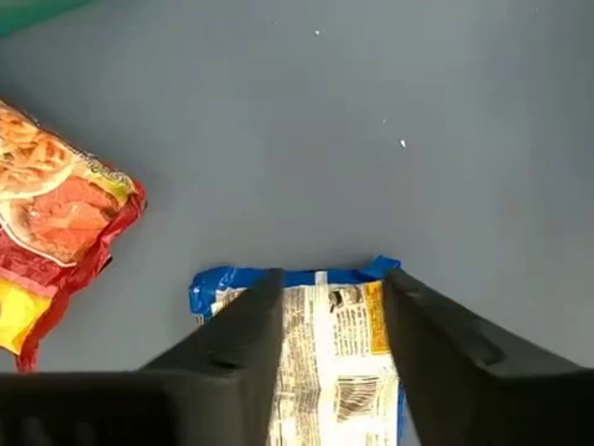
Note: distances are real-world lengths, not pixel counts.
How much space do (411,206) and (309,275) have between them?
6.8 centimetres

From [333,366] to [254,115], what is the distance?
0.137 metres

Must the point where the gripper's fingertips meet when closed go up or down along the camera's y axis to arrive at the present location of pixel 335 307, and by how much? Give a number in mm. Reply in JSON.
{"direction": "down", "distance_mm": 24}

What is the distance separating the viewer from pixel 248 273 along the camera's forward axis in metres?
0.226

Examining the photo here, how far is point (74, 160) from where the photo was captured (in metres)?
0.182

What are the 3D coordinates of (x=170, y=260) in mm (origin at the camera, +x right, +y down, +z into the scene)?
(-71, 21, 228)

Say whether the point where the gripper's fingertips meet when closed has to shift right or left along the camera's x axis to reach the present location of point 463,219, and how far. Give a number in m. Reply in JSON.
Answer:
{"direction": "right", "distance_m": 0.082}

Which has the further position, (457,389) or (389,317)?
(389,317)

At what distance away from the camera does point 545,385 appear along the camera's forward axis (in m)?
0.046

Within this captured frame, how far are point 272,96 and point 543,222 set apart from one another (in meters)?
0.168

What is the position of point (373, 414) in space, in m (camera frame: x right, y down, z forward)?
(0.040, 0.101, 0.211)

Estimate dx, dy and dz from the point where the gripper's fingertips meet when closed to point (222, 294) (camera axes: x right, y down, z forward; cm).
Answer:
(-5.2, 1.9, 10.5)

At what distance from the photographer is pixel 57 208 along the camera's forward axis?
179 millimetres

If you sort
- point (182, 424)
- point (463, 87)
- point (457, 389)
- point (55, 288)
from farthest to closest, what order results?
1. point (463, 87)
2. point (55, 288)
3. point (457, 389)
4. point (182, 424)

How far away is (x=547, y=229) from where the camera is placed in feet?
0.748

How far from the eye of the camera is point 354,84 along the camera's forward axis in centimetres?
21.3

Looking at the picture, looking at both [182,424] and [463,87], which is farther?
[463,87]

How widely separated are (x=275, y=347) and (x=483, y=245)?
182 millimetres

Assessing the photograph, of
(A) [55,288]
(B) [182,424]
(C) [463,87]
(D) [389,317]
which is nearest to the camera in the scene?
(B) [182,424]

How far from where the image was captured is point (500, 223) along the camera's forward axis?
227mm

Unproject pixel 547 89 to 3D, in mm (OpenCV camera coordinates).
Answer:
(136, -72, 215)

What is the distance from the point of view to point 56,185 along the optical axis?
0.586ft

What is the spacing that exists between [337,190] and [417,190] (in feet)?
0.147

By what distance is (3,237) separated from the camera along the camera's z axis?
0.175 m

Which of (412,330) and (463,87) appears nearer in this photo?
(412,330)

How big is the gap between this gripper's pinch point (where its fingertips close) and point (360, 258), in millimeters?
123

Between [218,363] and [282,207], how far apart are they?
16.6 cm
